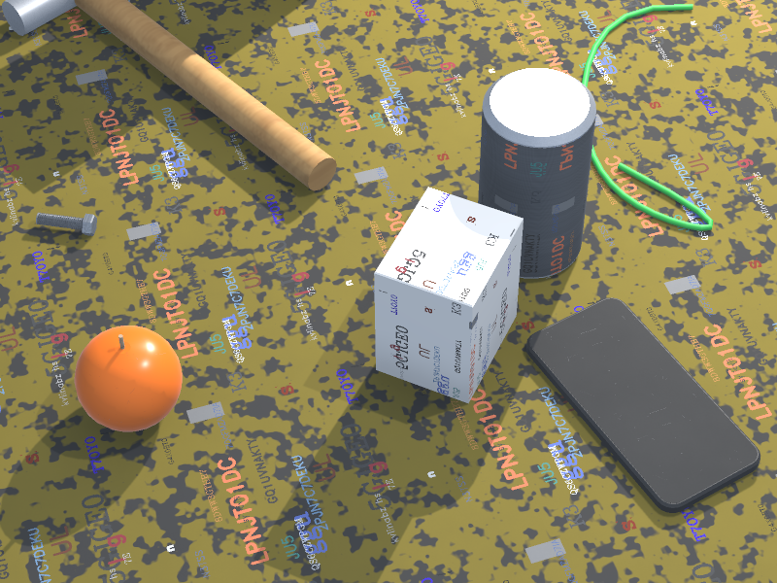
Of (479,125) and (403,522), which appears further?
(479,125)

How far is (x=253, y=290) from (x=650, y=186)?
26.8 cm

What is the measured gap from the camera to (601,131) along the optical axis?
1208 mm

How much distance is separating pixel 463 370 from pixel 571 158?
0.137 metres

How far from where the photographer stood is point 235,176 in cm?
118.2

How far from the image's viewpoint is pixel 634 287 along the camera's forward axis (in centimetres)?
111.8

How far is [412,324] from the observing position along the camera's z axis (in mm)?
1028

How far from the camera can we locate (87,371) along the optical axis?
101.6 cm

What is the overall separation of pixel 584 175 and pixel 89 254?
0.314 metres

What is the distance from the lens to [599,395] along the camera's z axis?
1053 mm

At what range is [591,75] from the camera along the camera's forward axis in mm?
1244

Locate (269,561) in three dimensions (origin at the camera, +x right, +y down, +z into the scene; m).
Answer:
(-0.065, 0.147, 0.990)

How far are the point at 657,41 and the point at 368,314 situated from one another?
319 mm

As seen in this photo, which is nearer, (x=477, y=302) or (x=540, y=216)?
(x=477, y=302)

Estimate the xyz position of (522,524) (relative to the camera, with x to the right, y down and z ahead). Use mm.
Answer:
(74, 129, 1005)

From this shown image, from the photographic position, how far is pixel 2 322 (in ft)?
3.618

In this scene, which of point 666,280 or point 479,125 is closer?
point 666,280

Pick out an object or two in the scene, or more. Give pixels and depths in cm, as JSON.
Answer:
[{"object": "can", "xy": [539, 162], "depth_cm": 104.1}, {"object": "bolt", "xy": [69, 222], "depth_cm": 114.5}]
